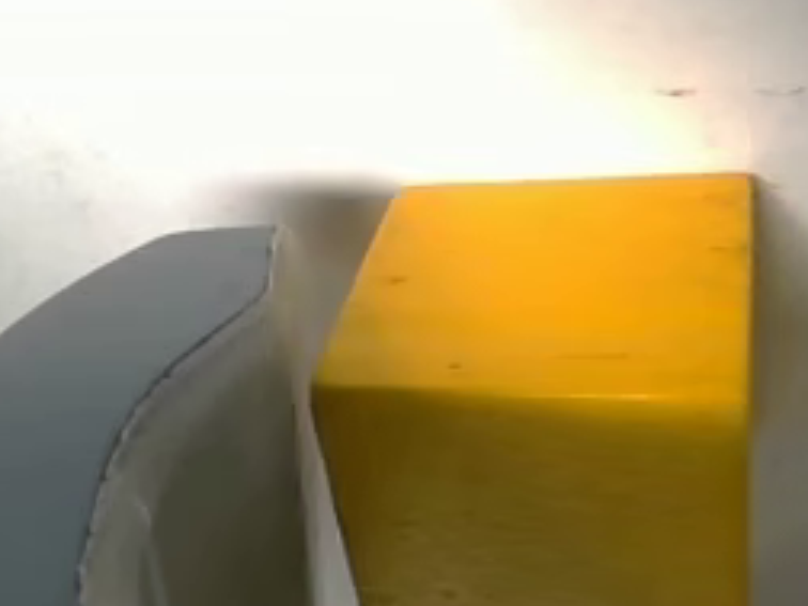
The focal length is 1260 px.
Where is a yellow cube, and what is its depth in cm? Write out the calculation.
Position in the image: (530, 386)
Edges: (318, 431), (748, 434)
Size in the image = sqrt((748 - 318)**2 + (434 - 431)**2) = 430 px
Real size ~ 3.9 cm
Distance from the camera = focal length * real size / size in the image = 1260 * 3.9 / 430 = 11.4 cm
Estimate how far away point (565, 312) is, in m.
0.119
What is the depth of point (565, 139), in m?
0.140
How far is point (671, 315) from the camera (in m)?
0.116
